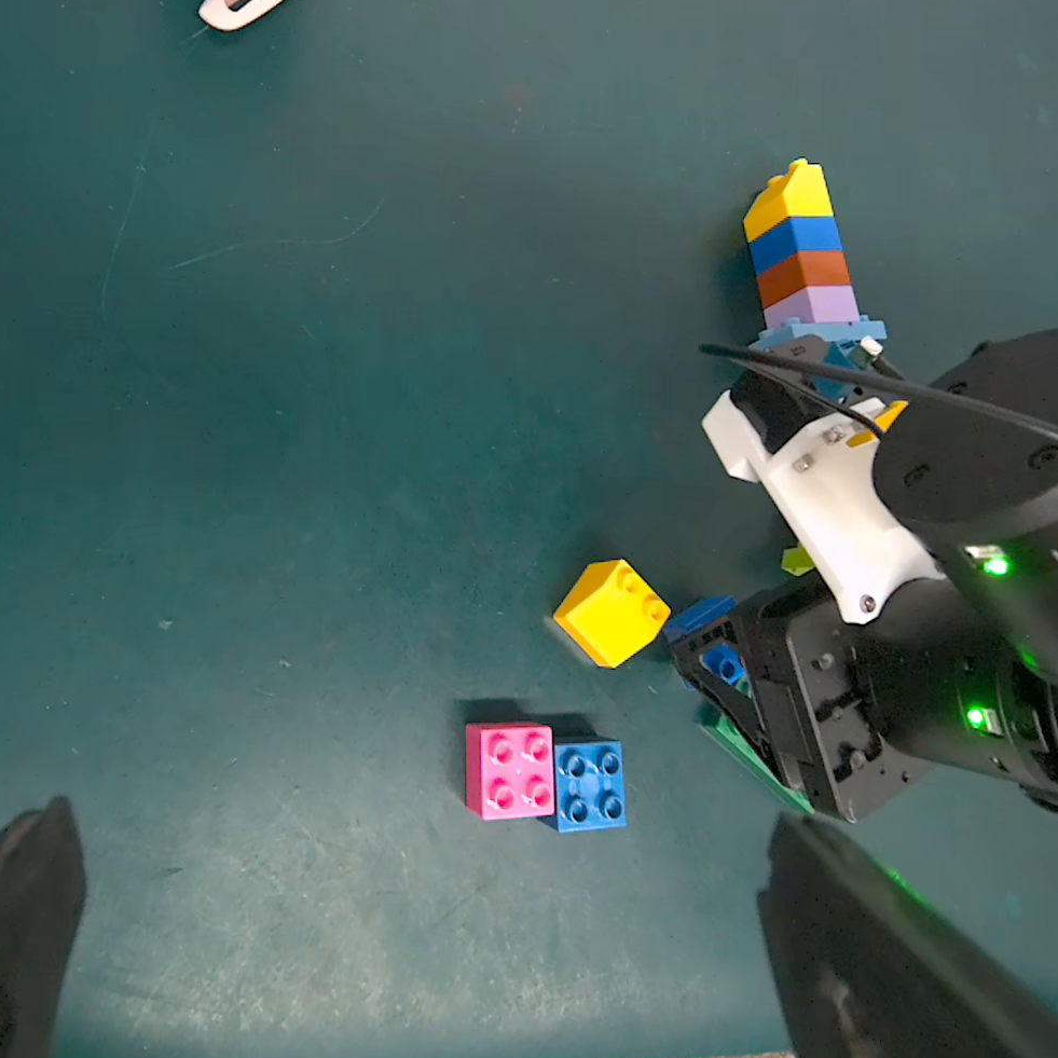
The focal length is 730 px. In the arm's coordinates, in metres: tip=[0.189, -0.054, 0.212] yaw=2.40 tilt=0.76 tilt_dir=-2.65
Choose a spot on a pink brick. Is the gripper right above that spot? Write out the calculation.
Pink brick: at (511, 782)
Where the gripper would land: (271, 715)
Error right in the image: about 0.096 m
Error up in the image: about -0.026 m
Image right, in the arm's axes = (cos(yaw), sin(yaw)) = (cos(2.40), sin(2.40)) = (-0.737, 0.675)
Image up, in the arm's axes = (-sin(yaw), cos(yaw)) = (-0.675, -0.737)
Move = error right * image right + error up * image up = 0.096 * (-0.737, 0.675) + (-0.026) * (-0.675, -0.737) = (-0.053, 0.084) m
Goal = tip + move = (0.189, -0.054) + (-0.053, 0.084) = (0.136, 0.030) m
Distance to move = sqrt((-0.053)^2 + 0.084^2) = 0.099 m
Lined up (within 0.02 m)? 0.099 >= 0.02, so no
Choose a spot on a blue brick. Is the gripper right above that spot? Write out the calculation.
Blue brick: at (590, 759)
Where the gripper would land: (271, 715)
Error right in the image: about 0.134 m
Error up in the image: about -0.021 m
Image right, in the arm's axes = (cos(yaw), sin(yaw)) = (cos(2.40), sin(2.40)) = (-0.737, 0.675)
Image up, in the arm's axes = (-sin(yaw), cos(yaw)) = (-0.675, -0.737)
Move = error right * image right + error up * image up = 0.134 * (-0.737, 0.675) + (-0.021) * (-0.675, -0.737) = (-0.085, 0.106) m
Goal = tip + move = (0.189, -0.054) + (-0.085, 0.106) = (0.104, 0.052) m
Distance to move = sqrt((-0.085)^2 + 0.106^2) = 0.136 m
Lined up (within 0.02 m)? 0.136 >= 0.02, so no
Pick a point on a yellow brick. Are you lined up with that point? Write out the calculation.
Yellow brick: at (612, 616)
Where the gripper would land: (271, 715)
Error right in the image: about 0.141 m
Error up in the image: about 0.036 m
Image right, in the arm's axes = (cos(yaw), sin(yaw)) = (cos(2.40), sin(2.40)) = (-0.737, 0.675)
Image up, in the arm's axes = (-sin(yaw), cos(yaw)) = (-0.675, -0.737)
Move = error right * image right + error up * image up = 0.141 * (-0.737, 0.675) + 0.036 * (-0.675, -0.737) = (-0.128, 0.069) m
Goal = tip + move = (0.189, -0.054) + (-0.128, 0.069) = (0.061, 0.015) m
Distance to move = sqrt((-0.128)^2 + 0.069^2) = 0.145 m
Lined up (within 0.02 m)? 0.145 >= 0.02, so no
